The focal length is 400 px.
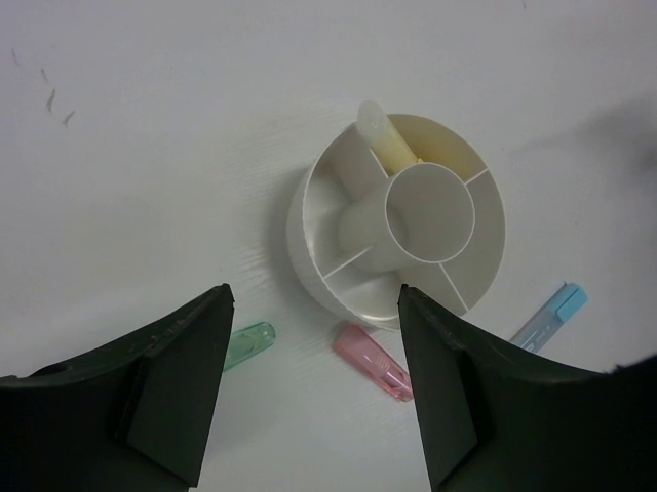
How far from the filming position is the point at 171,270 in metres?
0.31

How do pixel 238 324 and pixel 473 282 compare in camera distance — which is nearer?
pixel 473 282

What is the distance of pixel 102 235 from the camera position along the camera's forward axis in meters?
0.30

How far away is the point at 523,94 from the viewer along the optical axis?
42.3cm

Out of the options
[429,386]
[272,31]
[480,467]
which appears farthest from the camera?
[272,31]

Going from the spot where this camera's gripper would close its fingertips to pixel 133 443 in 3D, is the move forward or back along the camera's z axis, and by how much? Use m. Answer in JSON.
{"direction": "back", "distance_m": 0.072}

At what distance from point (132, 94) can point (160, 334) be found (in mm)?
284

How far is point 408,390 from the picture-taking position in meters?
0.34

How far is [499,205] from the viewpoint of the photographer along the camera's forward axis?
0.29m

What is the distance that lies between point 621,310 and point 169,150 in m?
0.47

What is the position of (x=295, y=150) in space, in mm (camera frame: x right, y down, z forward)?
(-32, -83, 346)

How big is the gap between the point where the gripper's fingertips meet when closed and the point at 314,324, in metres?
0.19

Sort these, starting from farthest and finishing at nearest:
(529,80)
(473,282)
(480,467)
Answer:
(529,80)
(473,282)
(480,467)

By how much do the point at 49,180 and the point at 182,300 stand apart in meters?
0.13

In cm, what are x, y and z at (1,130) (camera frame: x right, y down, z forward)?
(-23.9, -8.4, 28.7)

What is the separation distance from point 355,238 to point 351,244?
11mm

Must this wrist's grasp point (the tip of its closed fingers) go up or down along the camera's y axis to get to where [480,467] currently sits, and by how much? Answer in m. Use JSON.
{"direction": "down", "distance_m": 0.022}

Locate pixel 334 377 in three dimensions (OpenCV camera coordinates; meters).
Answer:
(0.001, 0.109, 0.332)

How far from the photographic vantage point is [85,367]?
0.249ft

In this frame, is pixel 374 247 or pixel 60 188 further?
pixel 60 188

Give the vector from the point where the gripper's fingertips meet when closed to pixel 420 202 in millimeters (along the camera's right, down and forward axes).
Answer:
(70, -50, 140)

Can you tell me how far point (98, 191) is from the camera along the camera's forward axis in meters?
0.30

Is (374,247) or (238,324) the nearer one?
(374,247)

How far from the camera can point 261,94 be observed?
1.129 feet

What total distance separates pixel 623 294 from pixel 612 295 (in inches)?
0.63

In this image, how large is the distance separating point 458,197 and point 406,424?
20.5 cm

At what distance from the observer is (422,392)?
0.12m
